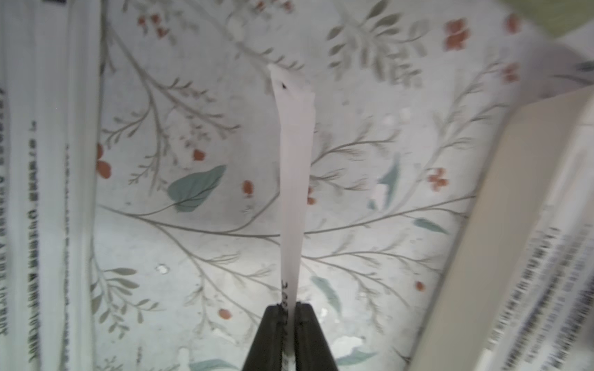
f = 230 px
Q: please estimate depth for pixel <431, 67>
A rough figure will do. Don't use digits.
A: Five inches
Q: please estimate depth for pixel <126, 116>
A rough figure will do. Don't use digits.
A: Four inches
Q: please estimate depth for pixel <547, 87>
A rough figure will do. Don't use digits.
A: Six inches
Q: please estimate depth for pixel <140, 249>
A rough figure will do. Don't use digits.
A: Five inches
Q: please estimate depth for pixel <388, 257>
A rough figure will do. Don't use digits.
A: Six inches
Q: please estimate depth for pixel <468, 132>
A rough figure will do. Don't use digits.
A: Six inches
